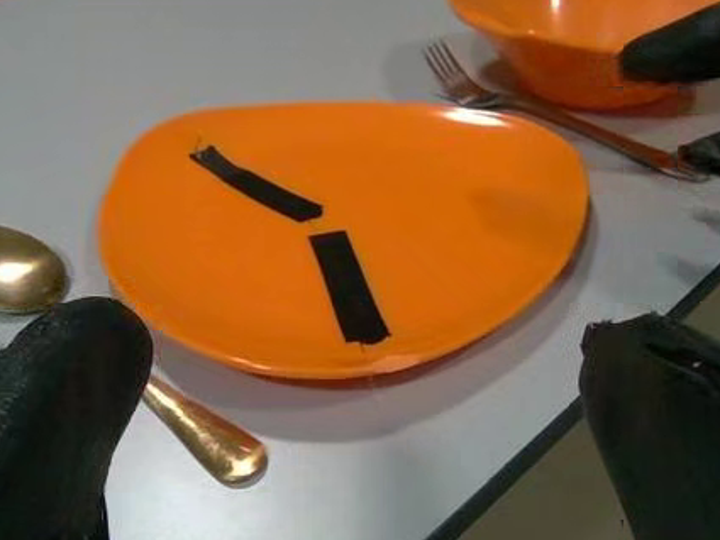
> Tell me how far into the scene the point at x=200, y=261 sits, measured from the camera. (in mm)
That's 297 mm.
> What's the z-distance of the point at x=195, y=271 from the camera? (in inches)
Around 11.4 in.
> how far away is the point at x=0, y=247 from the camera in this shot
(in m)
Depth: 0.292 m.
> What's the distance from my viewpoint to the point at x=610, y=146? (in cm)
Close to 38.1 cm.
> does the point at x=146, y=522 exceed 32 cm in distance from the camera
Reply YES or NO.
NO.
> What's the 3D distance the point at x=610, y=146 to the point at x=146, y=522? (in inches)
Estimated: 11.9 in.
